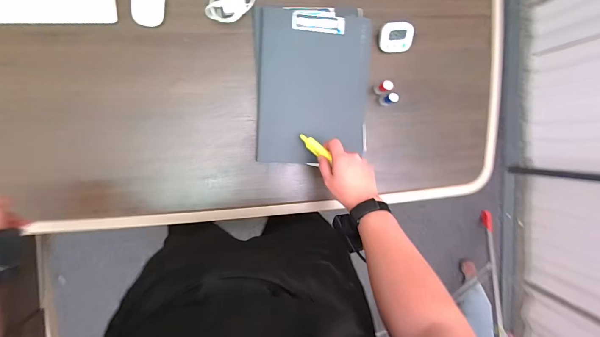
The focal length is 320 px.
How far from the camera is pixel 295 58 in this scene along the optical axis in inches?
27.06

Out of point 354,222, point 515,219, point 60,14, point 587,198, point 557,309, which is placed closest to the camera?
point 354,222

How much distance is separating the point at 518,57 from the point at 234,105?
1.56m

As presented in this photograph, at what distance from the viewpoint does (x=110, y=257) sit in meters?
1.33

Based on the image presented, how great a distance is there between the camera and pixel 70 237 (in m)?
1.31

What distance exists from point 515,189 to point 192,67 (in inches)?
61.68

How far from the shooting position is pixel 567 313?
53.01 inches

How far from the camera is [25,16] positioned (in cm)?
63.1

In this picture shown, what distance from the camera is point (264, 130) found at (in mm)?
700

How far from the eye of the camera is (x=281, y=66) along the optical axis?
2.243 feet

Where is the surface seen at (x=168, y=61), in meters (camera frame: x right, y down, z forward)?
(-0.273, -0.222, 0.672)

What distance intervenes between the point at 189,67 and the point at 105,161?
0.896 feet

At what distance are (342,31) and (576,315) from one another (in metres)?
1.49

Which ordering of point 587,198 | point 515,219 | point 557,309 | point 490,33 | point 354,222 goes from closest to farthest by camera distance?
point 354,222
point 490,33
point 587,198
point 557,309
point 515,219

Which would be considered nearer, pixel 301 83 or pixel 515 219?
pixel 301 83

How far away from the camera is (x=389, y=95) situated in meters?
0.68

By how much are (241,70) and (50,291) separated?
4.147 ft

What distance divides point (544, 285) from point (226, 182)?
5.033 feet

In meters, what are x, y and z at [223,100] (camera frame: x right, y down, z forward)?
(-0.167, -0.148, 0.701)

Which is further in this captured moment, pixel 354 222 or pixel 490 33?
pixel 490 33

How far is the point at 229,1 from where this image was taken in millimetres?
654

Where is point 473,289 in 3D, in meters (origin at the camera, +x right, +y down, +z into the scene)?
(0.815, 0.570, 1.518)

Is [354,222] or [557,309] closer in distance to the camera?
[354,222]
